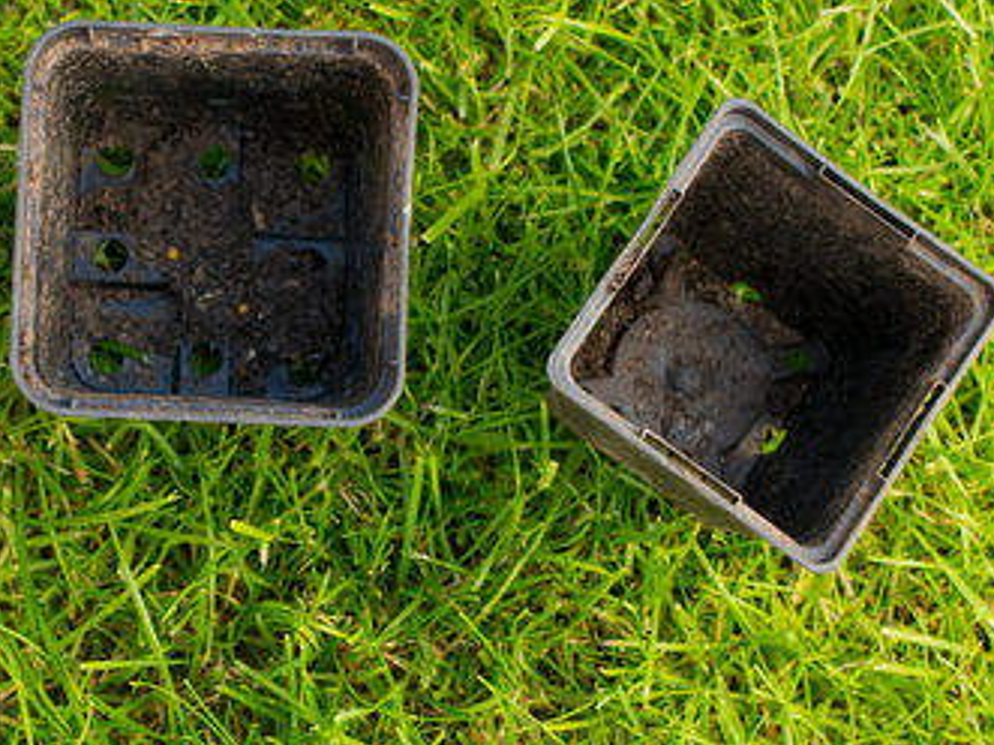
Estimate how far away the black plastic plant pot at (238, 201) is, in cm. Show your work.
Edge pixels: (16, 224), (411, 224)
Real size ≈ 11.4 cm
Size in pixels = 411 - 16 = 395 px
Focal length ≈ 2740 px
Depth = focal length · real size / size in pixels = 2740 · 11.4 / 395 = 79.1 cm
